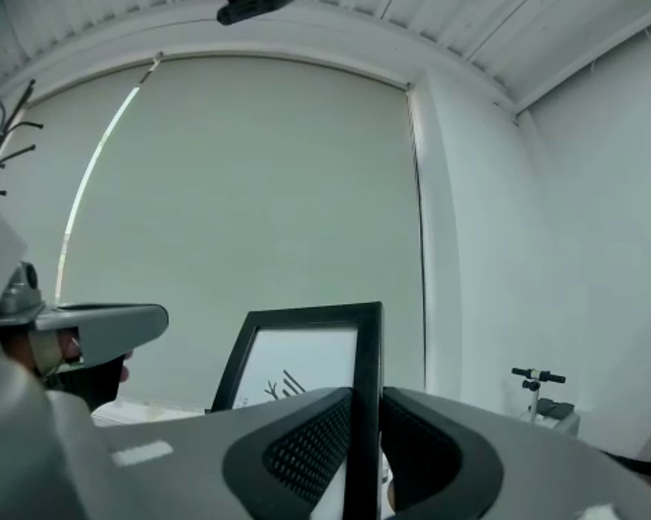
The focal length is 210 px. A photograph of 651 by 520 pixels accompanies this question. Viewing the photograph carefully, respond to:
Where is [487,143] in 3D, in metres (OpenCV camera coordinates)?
(0.880, -0.711, 0.906)

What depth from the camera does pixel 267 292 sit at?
75.1 cm

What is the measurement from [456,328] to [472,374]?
0.631 feet

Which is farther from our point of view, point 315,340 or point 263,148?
point 263,148

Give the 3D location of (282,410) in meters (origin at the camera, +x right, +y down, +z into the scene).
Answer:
(-0.020, 0.060, 0.074)

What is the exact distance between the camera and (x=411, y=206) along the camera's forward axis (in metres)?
0.93

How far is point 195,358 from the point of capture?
660 millimetres

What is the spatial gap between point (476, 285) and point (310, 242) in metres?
0.67

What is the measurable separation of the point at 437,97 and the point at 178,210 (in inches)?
53.95

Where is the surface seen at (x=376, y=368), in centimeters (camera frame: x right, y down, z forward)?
(2.7, 6.0, 10.3)

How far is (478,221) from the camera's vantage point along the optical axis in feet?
2.43

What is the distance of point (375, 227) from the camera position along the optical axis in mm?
873

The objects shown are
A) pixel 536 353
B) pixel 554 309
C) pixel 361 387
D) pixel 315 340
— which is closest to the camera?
pixel 361 387

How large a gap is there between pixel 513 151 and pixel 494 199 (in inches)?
24.18

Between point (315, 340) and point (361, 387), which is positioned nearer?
point (361, 387)

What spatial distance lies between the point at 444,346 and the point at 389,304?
0.932 feet

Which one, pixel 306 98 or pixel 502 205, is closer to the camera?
pixel 502 205

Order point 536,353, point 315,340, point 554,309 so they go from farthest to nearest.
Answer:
point 554,309, point 536,353, point 315,340

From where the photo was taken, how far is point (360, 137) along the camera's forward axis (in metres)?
0.98

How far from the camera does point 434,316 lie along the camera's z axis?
2.524ft

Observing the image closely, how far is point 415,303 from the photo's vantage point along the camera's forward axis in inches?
32.17

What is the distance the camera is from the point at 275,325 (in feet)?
0.47

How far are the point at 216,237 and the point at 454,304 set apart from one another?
934 millimetres
